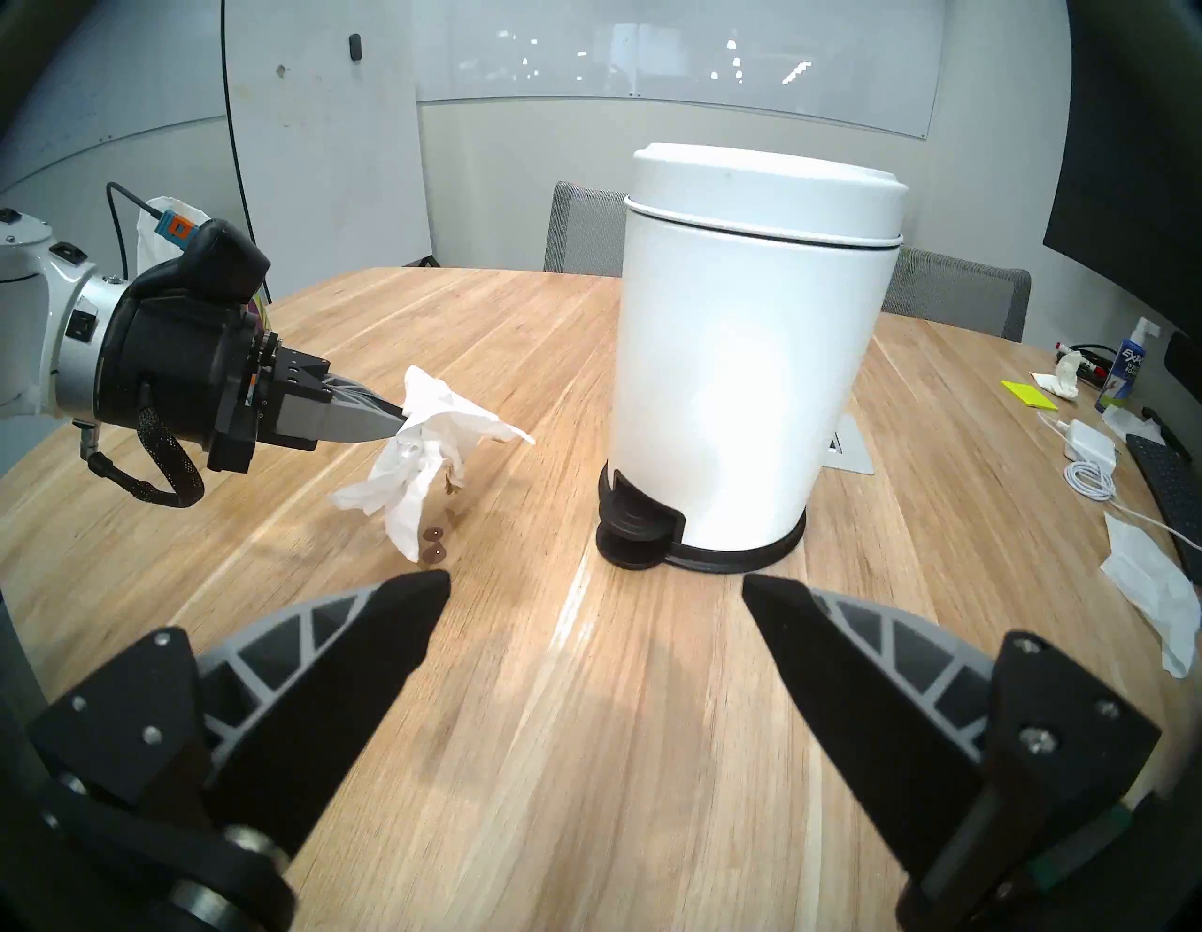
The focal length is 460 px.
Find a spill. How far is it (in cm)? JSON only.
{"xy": [434, 552], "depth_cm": 34.4}
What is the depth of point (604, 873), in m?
0.19
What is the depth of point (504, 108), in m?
2.33
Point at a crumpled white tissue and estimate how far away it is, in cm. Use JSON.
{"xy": [428, 449], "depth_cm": 28.5}
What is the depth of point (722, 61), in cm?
194.4
